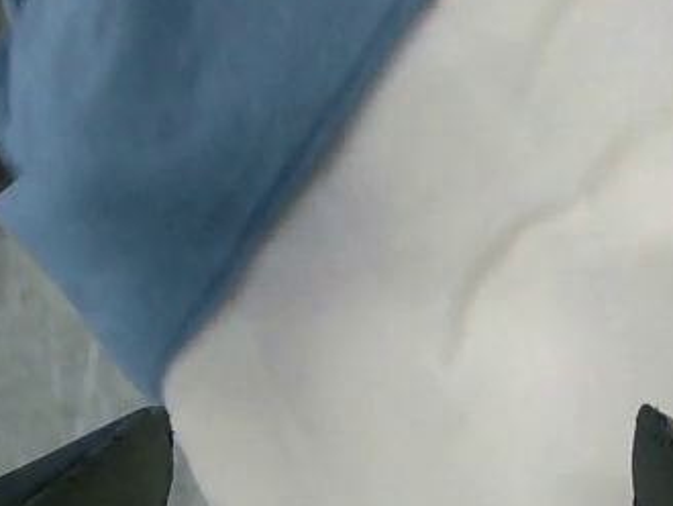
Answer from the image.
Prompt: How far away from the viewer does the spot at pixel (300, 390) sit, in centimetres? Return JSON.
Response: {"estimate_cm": 28.6}

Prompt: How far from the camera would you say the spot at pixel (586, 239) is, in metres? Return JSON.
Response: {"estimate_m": 0.217}

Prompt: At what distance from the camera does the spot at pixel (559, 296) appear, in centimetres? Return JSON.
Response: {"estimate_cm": 22.0}

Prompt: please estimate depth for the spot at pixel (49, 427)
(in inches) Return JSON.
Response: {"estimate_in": 22.1}

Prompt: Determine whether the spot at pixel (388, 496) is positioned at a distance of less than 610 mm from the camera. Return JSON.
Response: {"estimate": true}

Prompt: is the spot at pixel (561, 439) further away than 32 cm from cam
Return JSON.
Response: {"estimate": false}

